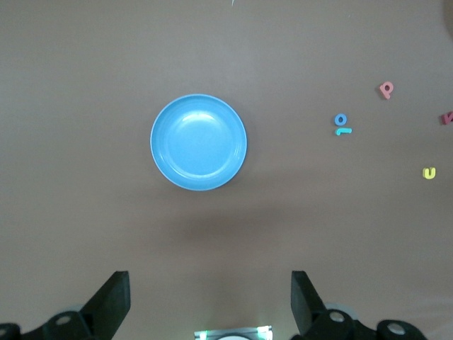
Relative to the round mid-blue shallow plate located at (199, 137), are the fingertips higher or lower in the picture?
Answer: Lower
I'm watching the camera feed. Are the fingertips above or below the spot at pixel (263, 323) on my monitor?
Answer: Above
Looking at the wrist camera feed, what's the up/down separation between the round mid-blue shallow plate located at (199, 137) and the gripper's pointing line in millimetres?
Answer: 100 up
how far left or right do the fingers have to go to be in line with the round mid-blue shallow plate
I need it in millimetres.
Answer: 52 to the left
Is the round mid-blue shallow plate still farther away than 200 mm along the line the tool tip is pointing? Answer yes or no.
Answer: Yes
